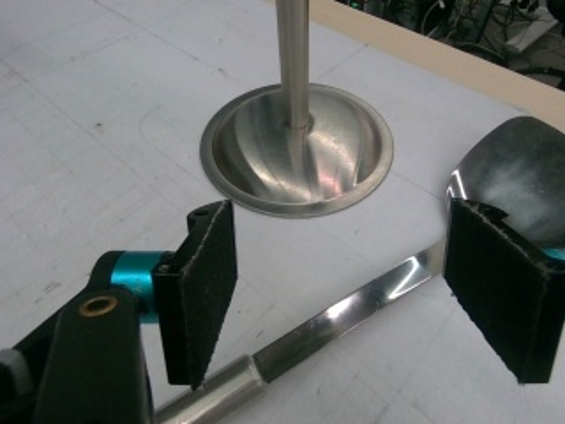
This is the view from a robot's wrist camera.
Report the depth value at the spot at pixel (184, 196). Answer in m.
~0.270 m
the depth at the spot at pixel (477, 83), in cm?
~34.5 cm
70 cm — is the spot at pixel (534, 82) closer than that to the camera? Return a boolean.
true
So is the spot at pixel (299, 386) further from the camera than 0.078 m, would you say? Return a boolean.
true
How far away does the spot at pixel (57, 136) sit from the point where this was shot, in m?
~0.314 m
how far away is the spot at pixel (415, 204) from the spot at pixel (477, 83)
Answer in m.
~0.168 m
